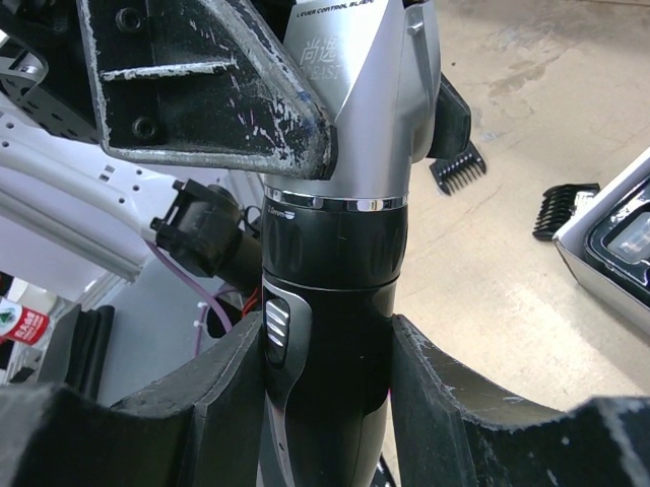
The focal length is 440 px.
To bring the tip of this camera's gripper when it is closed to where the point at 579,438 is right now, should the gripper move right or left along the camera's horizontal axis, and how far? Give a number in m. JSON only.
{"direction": "right", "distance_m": 0.019}

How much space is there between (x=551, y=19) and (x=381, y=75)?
487 mm

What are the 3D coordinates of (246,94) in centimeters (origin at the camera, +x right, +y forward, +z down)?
(-1.8, 10.0, -3.3)

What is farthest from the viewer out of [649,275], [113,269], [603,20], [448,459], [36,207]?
[113,269]

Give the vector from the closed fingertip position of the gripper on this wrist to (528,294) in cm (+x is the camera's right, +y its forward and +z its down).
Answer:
(15.4, 18.5, 1.1)

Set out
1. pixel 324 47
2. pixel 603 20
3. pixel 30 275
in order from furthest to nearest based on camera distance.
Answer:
1. pixel 30 275
2. pixel 603 20
3. pixel 324 47

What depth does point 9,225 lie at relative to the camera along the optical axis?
2.524 feet

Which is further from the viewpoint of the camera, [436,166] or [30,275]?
[30,275]

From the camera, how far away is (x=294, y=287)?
0.368 feet

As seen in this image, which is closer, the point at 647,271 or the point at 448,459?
the point at 448,459

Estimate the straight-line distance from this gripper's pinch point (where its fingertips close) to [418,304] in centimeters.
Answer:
25.9

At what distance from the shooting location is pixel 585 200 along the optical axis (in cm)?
33.3

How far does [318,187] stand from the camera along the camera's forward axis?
104 millimetres

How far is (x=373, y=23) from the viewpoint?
96 millimetres

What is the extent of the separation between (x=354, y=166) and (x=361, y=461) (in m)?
0.08

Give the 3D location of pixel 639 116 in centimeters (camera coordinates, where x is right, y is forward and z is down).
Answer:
(25.5, 34.9, -10.4)

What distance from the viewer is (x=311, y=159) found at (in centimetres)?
9.6

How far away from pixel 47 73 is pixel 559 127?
1.285 feet

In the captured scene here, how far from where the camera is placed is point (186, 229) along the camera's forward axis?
444mm

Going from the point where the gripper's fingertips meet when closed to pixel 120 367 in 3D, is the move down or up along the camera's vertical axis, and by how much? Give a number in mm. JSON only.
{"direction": "down", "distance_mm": 163}

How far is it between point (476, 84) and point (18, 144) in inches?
18.48

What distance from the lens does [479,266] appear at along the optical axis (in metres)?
0.37

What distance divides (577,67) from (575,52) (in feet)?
0.08

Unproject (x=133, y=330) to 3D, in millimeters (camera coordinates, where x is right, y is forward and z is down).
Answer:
(-309, 714, 140)

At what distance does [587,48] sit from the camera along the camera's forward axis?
42.0cm

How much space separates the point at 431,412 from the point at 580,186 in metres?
0.33

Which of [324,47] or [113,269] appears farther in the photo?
[113,269]
